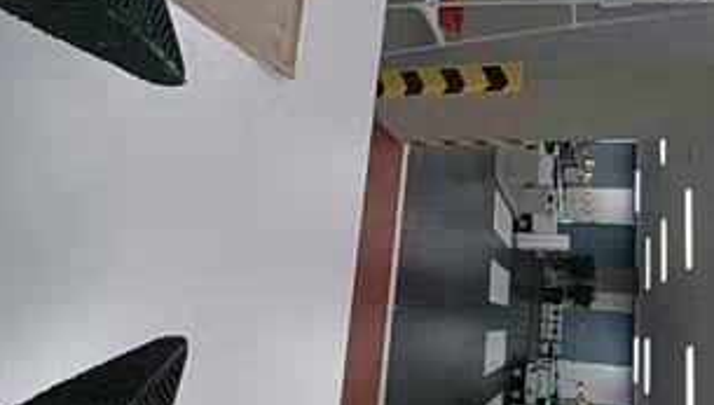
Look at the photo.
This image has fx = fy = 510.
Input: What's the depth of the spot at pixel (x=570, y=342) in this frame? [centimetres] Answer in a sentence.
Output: Looking through the camera, the spot at pixel (x=570, y=342) is about 1185 cm away.
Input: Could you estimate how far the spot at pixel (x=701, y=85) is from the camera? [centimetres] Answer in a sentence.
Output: From where the picture was taken, the spot at pixel (x=701, y=85) is about 197 cm away.
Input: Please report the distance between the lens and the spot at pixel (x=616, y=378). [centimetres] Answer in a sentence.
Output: Seen from the camera, the spot at pixel (x=616, y=378) lies at a depth of 1144 cm.
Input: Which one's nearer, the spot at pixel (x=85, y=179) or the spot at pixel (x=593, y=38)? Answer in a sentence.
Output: Of the two, the spot at pixel (x=85, y=179) and the spot at pixel (x=593, y=38), the one nearest the camera is the spot at pixel (x=85, y=179).
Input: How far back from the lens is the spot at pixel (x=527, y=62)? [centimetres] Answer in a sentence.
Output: The image puts the spot at pixel (x=527, y=62) at a depth of 212 cm.
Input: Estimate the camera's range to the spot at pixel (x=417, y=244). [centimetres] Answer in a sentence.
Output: From where the picture was taken, the spot at pixel (x=417, y=244) is about 357 cm away.
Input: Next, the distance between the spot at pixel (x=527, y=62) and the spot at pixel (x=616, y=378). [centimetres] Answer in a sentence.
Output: The vector from the spot at pixel (x=527, y=62) to the spot at pixel (x=616, y=378) has a length of 1174 cm.
